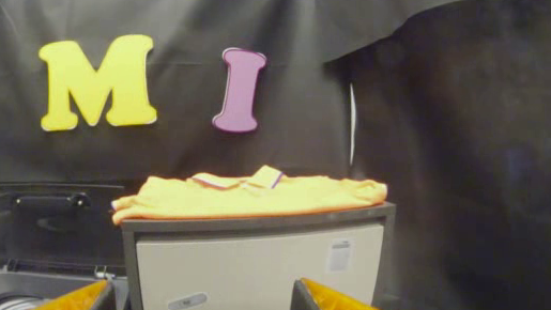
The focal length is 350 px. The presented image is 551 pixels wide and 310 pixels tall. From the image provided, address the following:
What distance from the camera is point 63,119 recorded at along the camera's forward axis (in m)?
0.885

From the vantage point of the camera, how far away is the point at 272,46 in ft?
3.581

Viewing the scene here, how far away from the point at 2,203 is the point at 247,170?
719 millimetres

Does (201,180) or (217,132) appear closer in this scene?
(201,180)

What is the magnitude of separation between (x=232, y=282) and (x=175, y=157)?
25.72 inches

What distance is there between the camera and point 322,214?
453mm

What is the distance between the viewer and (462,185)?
28.95 inches

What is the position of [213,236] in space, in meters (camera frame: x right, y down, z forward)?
(-0.077, 0.121, 0.426)

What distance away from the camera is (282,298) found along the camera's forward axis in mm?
452

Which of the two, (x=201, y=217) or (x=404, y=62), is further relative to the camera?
(x=404, y=62)

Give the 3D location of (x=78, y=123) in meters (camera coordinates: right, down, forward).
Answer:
(-0.581, -0.109, 0.904)

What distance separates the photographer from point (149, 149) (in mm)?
980

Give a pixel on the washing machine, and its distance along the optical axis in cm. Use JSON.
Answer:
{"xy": [4, 307], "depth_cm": 50.3}

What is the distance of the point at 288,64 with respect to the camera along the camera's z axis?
1.087 meters

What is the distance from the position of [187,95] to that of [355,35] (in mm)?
549

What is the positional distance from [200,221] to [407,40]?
2.495 ft

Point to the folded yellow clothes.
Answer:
(251, 196)

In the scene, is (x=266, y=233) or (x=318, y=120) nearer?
(x=266, y=233)

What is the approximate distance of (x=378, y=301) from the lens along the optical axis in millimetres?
489
